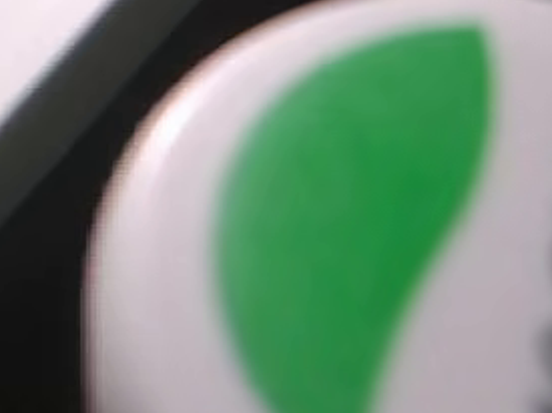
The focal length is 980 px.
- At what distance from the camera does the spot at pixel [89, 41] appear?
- Approximately 7 inches
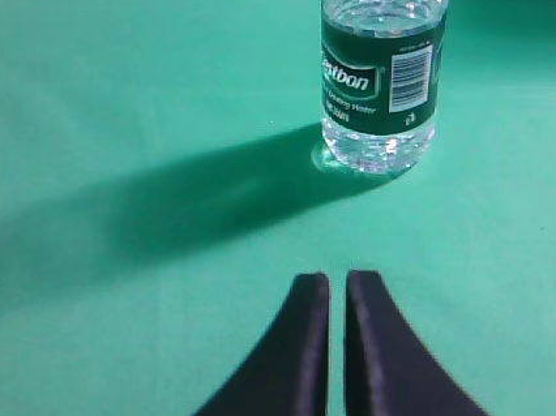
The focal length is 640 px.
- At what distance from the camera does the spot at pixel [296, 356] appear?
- Approximately 4 inches
